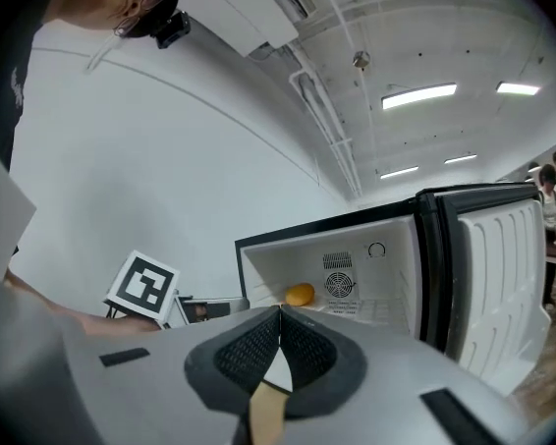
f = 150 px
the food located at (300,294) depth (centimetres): 37
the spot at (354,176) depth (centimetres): 322
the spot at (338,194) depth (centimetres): 330
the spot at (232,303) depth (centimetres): 19
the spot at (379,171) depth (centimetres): 355
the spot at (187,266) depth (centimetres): 50
